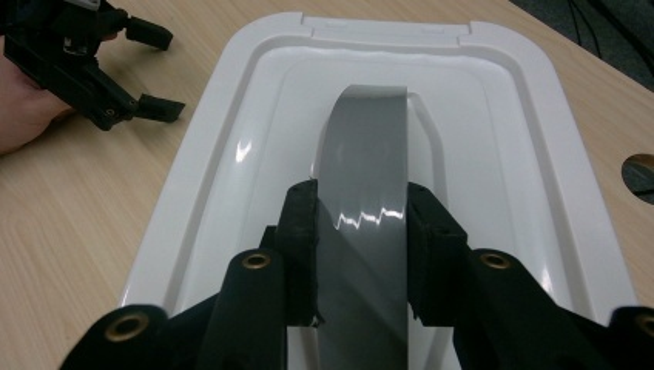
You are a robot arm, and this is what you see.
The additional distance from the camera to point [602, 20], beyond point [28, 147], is eight hundred sixty millimetres.
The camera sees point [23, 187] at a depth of three hundred seven millimetres.
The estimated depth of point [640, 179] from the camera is three hundred three millimetres.
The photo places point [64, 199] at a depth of three hundred two millimetres.
